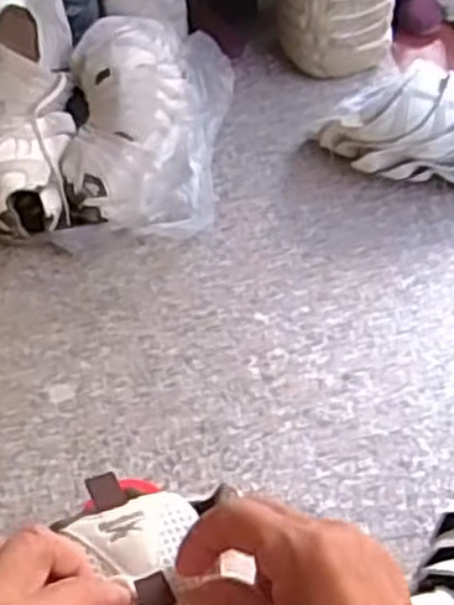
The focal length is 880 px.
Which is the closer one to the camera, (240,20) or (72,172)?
(72,172)

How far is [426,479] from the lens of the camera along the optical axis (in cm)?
100.0

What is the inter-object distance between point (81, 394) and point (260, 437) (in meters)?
0.234

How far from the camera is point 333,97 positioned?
5.037ft

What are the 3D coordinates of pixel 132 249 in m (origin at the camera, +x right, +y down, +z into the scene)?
(-0.134, -0.074, 1.271)

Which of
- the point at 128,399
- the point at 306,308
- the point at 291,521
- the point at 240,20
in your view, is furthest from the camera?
the point at 240,20

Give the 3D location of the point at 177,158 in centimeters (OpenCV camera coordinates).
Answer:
(-7.0, -20.0, 127.2)

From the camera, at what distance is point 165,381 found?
110.3cm

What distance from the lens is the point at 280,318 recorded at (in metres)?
1.182

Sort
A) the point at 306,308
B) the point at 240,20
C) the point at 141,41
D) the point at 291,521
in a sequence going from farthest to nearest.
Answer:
the point at 240,20
the point at 141,41
the point at 306,308
the point at 291,521

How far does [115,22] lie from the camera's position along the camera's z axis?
4.499ft

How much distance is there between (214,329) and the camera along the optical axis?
1166 millimetres

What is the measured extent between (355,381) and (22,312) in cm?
45.4

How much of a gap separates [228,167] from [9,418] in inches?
21.66

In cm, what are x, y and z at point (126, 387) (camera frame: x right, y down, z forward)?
(-12.6, 10.7, 109.7)

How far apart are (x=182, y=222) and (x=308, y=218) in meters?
0.189

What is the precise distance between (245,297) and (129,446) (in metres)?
0.292

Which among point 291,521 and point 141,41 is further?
point 141,41

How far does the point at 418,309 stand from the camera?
1190 millimetres

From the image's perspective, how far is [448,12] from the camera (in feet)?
5.606

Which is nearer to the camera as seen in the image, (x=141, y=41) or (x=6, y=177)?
(x=6, y=177)

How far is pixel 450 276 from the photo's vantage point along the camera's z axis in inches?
48.60

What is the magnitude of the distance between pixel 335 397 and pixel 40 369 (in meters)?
0.376
